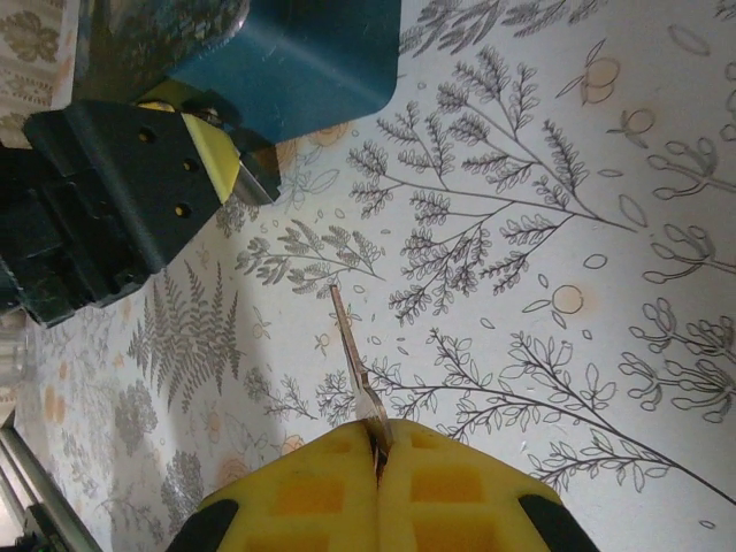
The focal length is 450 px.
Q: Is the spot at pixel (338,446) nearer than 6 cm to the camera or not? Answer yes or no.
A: No.
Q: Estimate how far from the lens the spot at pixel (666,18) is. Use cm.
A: 12.5 cm.
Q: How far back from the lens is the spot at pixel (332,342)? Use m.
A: 0.202 m.
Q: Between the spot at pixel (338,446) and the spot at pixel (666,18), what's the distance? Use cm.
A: 14.3 cm.
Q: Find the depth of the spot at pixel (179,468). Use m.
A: 0.283 m.
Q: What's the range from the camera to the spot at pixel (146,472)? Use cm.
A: 31.5 cm.
